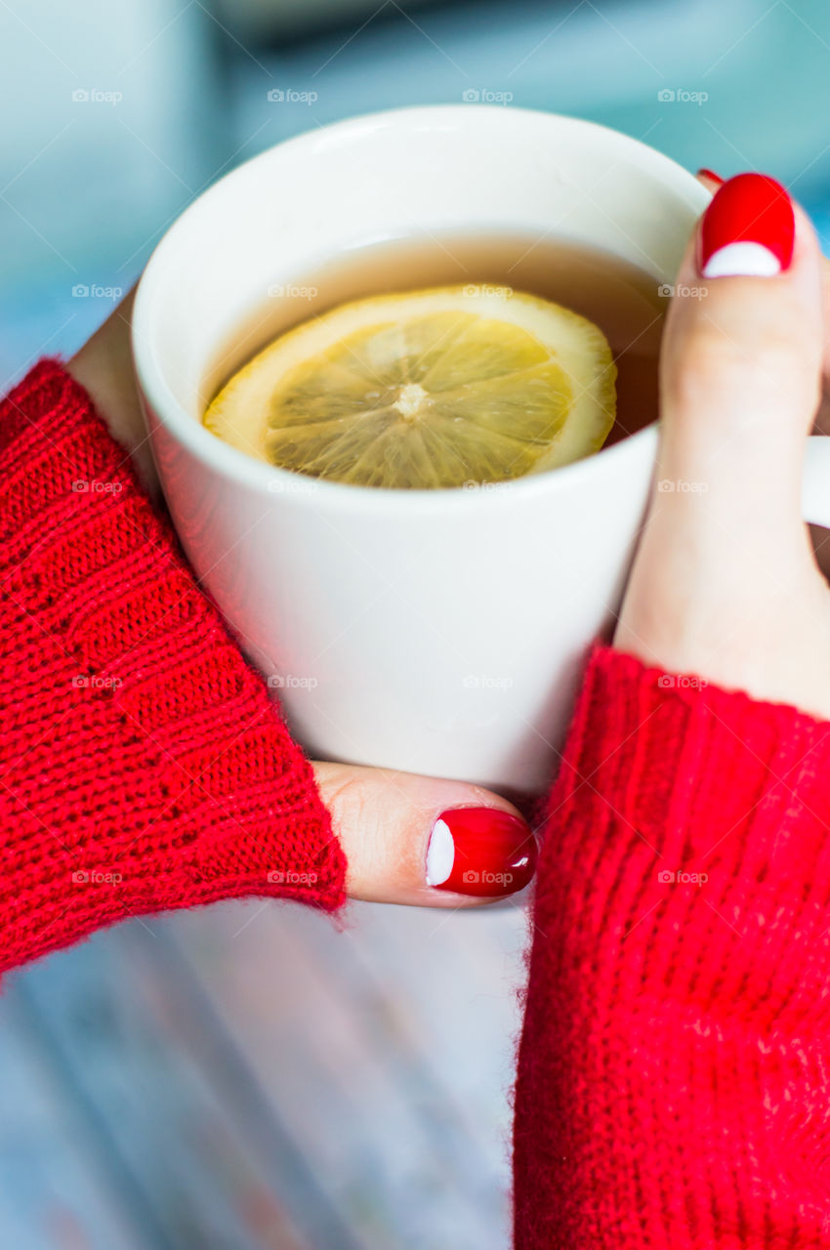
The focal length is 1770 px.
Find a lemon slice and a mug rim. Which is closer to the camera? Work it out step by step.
Lemon slice: pixel (427, 392), depth ≈ 27.9 cm
Mug rim: pixel (335, 489), depth ≈ 23.0 cm
Depths: 23.0 < 27.9
Closer to the camera: mug rim
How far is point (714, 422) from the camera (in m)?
0.239
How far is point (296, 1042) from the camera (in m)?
0.385
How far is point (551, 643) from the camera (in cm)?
25.1
